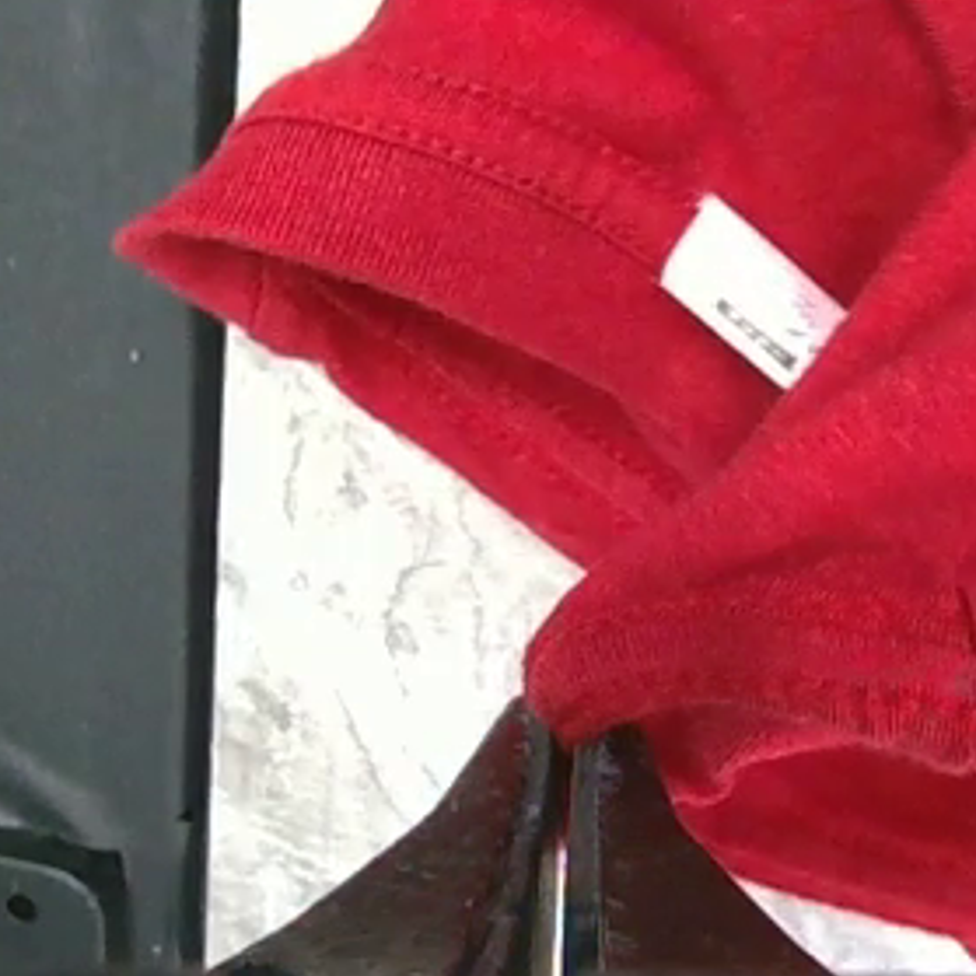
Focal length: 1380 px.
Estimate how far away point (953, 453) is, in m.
0.150
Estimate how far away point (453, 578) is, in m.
0.218
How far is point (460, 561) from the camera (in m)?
0.216
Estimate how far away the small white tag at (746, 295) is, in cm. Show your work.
Physical span ~ 1.2 cm
Endpoints: (714, 333), (782, 253)
Apparent span = sqrt((782 - 714)**2 + (333 - 253)**2) = 105 px
Depth = focal length * physical span / apparent span = 1380 * 1.2 / 105 = 15.8 cm
